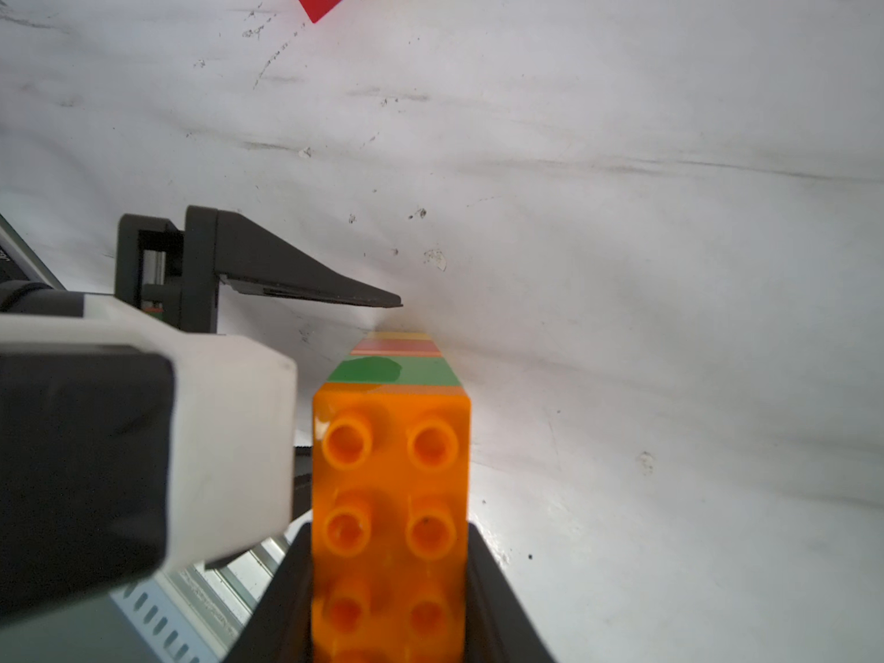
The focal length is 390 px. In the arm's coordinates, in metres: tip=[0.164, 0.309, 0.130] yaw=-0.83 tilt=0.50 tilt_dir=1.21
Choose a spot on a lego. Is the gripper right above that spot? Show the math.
Lego: pixel (392, 455)
Spot straight below the gripper: (389, 553)
Gap right in the picture: about 0.004 m
Gap up in the picture: about 0.029 m
Picture right, in the arm's axes = (cos(yaw), sin(yaw)) = (cos(-0.83), sin(-0.83)) = (0.675, -0.738)
Picture up, in the arm's axes = (-sin(yaw), cos(yaw)) = (0.738, 0.675)
Move = gap right * picture right + gap up * picture up = 0.004 * (0.675, -0.738) + 0.029 * (0.738, 0.675) = (0.024, 0.017) m
Goal = tip + move = (0.164, 0.309) + (0.024, 0.017) = (0.188, 0.326) m
Length of the move = sqrt(0.024^2 + 0.017^2) = 0.029 m
Lined up (within 0.02 m)? 0.029 >= 0.02, so no
